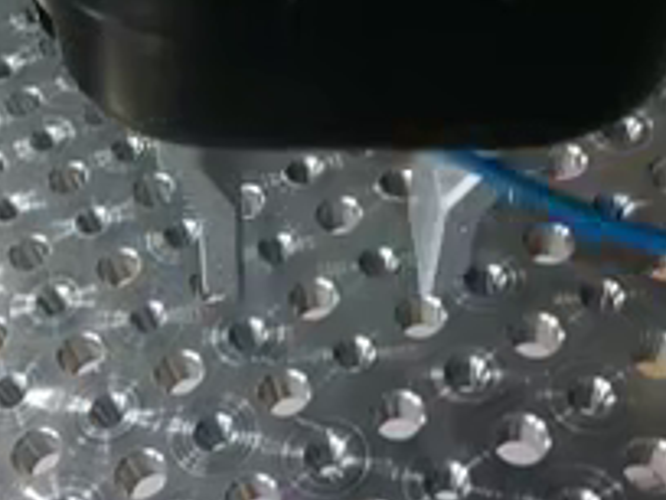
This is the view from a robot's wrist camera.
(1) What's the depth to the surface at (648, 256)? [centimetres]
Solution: 18.4 cm.
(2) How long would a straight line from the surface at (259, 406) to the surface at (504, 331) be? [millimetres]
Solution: 45 mm.
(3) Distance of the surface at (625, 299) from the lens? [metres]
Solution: 0.180 m.
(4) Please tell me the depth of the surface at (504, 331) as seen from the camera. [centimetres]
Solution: 17.8 cm.
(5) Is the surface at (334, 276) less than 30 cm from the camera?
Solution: Yes.
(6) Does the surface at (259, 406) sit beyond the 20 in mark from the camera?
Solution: No.
